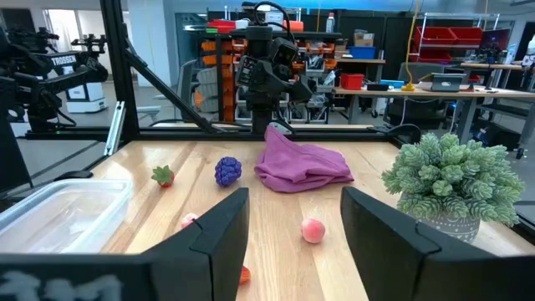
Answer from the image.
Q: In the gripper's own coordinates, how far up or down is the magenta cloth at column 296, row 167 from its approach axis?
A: Down: 15.8 cm.
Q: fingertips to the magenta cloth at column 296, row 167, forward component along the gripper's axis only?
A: 39.2 cm.
